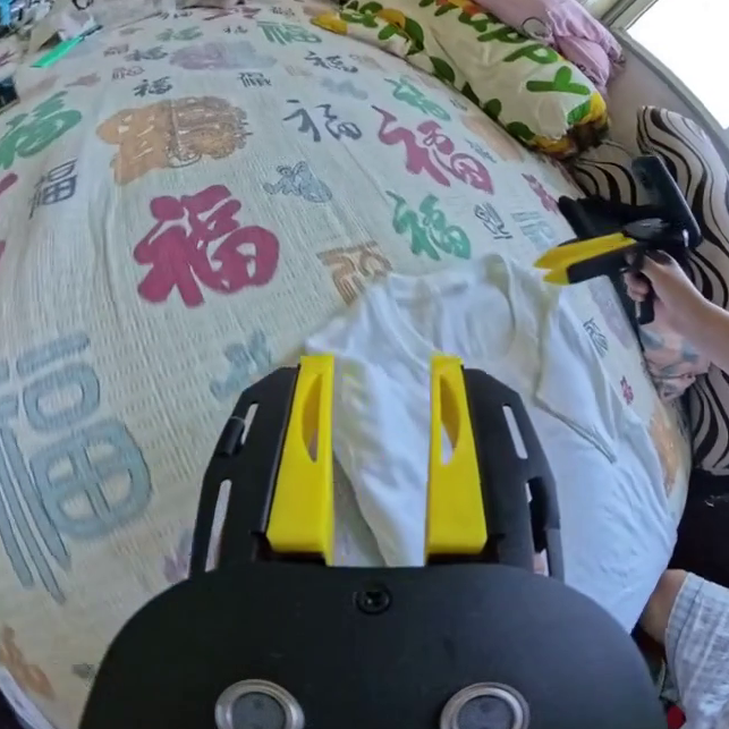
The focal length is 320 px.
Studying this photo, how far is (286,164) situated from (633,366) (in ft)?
1.946

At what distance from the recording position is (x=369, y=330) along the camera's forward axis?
236 millimetres

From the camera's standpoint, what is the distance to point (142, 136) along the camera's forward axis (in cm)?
22.9

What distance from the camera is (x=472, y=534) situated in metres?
0.061

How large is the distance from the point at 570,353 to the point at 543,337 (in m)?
0.055

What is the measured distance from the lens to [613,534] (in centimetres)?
27.7

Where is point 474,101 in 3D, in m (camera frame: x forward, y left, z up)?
(0.584, -0.262, 0.641)

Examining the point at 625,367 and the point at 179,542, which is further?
the point at 625,367

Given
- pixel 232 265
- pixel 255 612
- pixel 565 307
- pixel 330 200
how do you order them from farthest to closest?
pixel 565 307, pixel 330 200, pixel 232 265, pixel 255 612

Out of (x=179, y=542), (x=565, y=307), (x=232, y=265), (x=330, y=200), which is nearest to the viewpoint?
(x=179, y=542)

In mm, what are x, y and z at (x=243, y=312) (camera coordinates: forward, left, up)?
(214, 86, 36)

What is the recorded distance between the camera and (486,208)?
1.236 ft

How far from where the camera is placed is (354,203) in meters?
0.288

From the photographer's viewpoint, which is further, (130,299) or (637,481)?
(637,481)

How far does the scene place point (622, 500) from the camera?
11.85 inches

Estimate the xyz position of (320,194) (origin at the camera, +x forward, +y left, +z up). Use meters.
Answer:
(0.277, 0.044, 0.162)

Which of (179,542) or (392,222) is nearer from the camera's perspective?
(179,542)

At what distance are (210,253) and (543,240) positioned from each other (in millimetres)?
451

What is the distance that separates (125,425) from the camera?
0.530 ft

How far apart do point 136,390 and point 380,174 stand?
31.7 cm

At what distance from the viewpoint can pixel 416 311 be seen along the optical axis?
26.4 centimetres

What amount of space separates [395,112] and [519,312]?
36.6 centimetres

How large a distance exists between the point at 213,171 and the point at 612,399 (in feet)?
1.724
